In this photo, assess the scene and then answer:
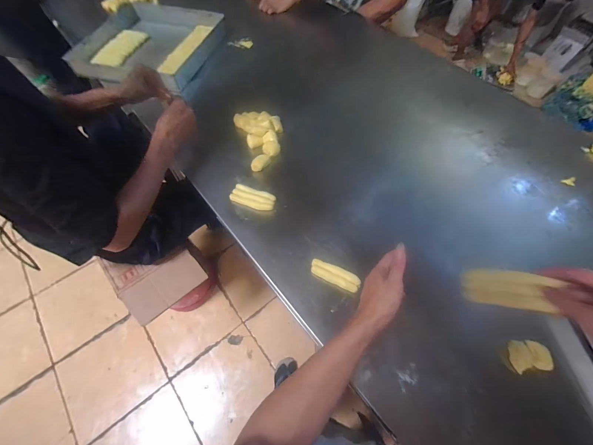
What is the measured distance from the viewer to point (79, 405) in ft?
3.93

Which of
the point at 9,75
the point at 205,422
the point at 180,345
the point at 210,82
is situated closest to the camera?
the point at 9,75

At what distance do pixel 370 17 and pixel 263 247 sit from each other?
1218mm

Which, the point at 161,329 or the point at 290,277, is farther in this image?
the point at 161,329

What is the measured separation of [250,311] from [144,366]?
56.6 centimetres

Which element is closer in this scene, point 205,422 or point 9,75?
point 9,75

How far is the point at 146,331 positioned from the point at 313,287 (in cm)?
118.9

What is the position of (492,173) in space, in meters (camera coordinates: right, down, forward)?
(0.551, -0.139, 0.717)

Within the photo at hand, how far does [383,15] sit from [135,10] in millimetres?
1082

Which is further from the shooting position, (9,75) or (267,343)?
(267,343)

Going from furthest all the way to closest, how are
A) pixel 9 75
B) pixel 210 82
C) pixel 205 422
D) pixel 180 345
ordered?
pixel 180 345 > pixel 205 422 > pixel 210 82 > pixel 9 75

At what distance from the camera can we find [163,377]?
4.059 ft

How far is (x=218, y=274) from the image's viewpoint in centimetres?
143.2

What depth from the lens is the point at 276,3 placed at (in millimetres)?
1114

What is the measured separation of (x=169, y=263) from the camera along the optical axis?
0.84 metres

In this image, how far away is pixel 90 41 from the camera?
0.96 m

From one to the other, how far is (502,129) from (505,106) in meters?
0.09

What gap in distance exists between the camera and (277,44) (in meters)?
1.36

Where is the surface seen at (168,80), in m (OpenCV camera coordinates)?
(-0.405, -0.452, 0.810)

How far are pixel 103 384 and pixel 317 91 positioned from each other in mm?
1867

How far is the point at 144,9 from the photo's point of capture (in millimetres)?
1101

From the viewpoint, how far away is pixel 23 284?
165.0 centimetres

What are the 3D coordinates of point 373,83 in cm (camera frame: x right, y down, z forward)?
(39.4, -71.4, 130.9)
